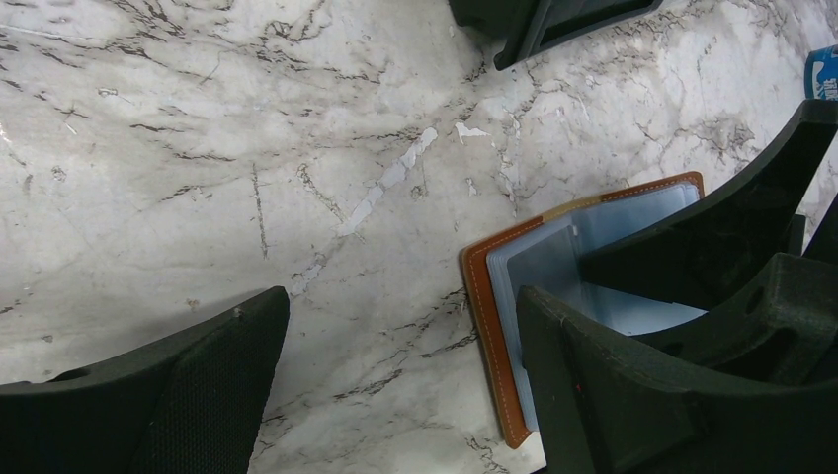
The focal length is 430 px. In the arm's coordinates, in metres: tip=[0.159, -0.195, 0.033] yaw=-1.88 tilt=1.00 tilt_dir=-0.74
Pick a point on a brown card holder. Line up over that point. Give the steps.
Brown card holder: pixel (472, 257)
Spot straight below the gripper: (368, 288)
Offset right in the picture ≈ 0.051 m
Offset up in the picture ≈ 0.012 m
Picture right, in the arm's axes = (cos(yaw), sin(yaw)) = (cos(-1.88), sin(-1.88)) = (-0.304, -0.953)
Picture up, in the arm's axes = (-sin(yaw), cos(yaw)) = (0.953, -0.304)
Move = offset right × picture right + offset up × picture up = 0.051 × (-0.304, -0.953) + 0.012 × (0.953, -0.304) = (-0.004, -0.052) m
Goal = tip + move = (0.159, -0.195) + (-0.004, -0.052) = (0.155, -0.247) m
Distance to move = √((-0.004)² + (-0.052)²) = 0.052 m
Lined up to begin with (within 0.02 m)? 0.052 ≥ 0.02, so no
